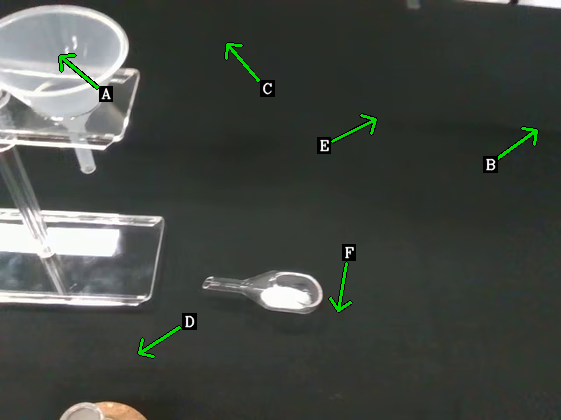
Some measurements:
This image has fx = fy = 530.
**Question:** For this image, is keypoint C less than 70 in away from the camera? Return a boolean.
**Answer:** true

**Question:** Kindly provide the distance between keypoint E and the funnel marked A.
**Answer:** approximately 16.3 in

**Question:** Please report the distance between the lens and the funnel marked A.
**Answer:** approximately 14.1 in

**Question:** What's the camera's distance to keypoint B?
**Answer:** approximately 27.2 in

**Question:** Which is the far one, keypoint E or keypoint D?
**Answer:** keypoint E

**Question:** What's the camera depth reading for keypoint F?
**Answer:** approximately 19.3 in

